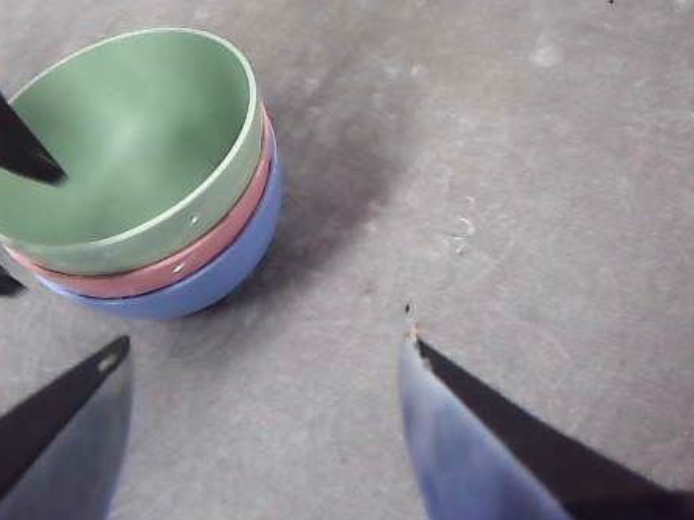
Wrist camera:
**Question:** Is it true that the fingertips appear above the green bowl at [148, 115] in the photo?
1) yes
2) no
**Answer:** 2) no

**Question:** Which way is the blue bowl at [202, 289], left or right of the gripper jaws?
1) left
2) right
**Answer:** 1) left

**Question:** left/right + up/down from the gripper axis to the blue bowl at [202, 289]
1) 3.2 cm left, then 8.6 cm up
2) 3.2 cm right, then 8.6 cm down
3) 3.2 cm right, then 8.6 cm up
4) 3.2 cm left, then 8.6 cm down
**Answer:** 4) 3.2 cm left, then 8.6 cm down

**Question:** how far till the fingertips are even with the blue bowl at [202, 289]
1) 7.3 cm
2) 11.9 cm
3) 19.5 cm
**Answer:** 3) 19.5 cm

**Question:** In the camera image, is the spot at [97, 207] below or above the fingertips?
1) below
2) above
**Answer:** 2) above

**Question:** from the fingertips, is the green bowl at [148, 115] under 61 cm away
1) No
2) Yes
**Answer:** 2) Yes

